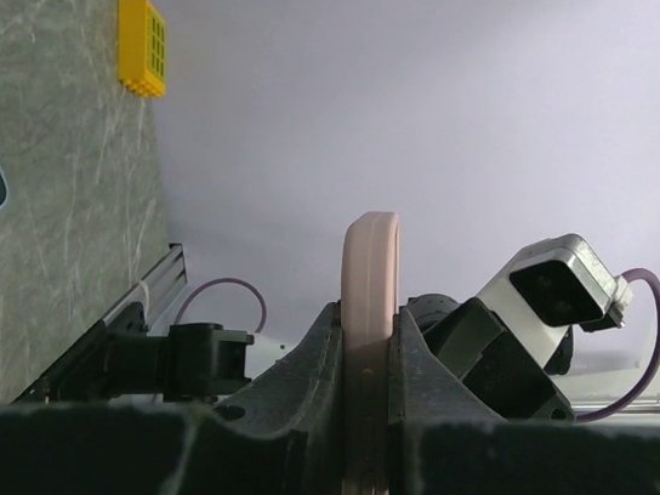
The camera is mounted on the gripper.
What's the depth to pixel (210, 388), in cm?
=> Roughly 54.4 centimeters
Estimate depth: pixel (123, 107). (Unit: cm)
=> Roughly 65.4 centimeters
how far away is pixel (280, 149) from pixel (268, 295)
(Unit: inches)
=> Roughly 9.4 inches
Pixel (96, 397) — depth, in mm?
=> Roughly 555 millimeters
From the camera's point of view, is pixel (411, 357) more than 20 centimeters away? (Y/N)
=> N
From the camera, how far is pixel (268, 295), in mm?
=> Roughly 871 millimeters
